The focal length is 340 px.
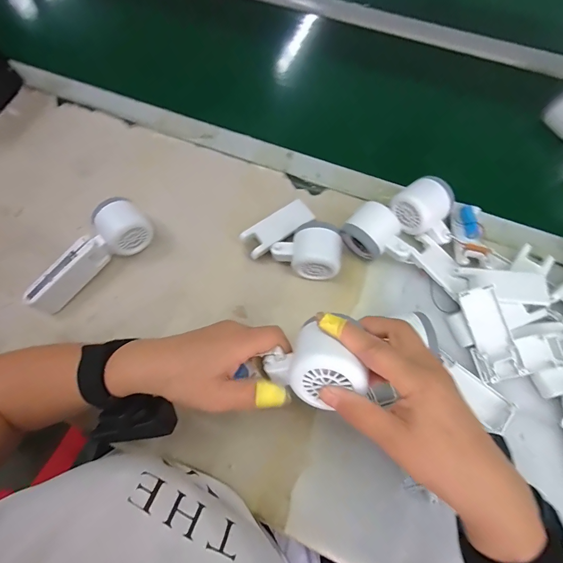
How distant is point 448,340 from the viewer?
15.53 inches

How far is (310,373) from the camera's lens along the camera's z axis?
0.806 ft

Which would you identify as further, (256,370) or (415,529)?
(415,529)

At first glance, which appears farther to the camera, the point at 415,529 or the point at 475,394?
the point at 475,394

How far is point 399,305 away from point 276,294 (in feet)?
0.504

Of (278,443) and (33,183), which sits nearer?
(278,443)

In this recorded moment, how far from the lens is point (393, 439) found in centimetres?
21.3

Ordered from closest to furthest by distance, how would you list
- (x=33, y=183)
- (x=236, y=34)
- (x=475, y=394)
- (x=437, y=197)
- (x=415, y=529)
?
(x=415, y=529), (x=475, y=394), (x=437, y=197), (x=33, y=183), (x=236, y=34)

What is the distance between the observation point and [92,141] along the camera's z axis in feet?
1.672

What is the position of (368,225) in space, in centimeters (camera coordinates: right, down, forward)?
(10.5, -6.8, 40.6)

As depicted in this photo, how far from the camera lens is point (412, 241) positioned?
428mm

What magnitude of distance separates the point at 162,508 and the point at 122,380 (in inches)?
3.84

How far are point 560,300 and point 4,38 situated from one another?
5.385 feet

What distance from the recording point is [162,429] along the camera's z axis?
30.5 centimetres

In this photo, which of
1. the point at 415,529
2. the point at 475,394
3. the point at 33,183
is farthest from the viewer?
the point at 33,183

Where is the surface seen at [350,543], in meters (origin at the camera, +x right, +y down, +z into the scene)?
(0.068, 0.260, 0.333)

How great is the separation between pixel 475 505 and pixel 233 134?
501 millimetres

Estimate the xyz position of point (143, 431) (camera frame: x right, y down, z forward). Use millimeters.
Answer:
(-123, 134, 300)

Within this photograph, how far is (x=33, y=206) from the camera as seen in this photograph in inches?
18.67

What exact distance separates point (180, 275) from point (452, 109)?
1.681ft

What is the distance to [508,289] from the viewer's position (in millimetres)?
383

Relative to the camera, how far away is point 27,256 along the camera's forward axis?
45.2cm

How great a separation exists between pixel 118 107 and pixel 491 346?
2.000 ft
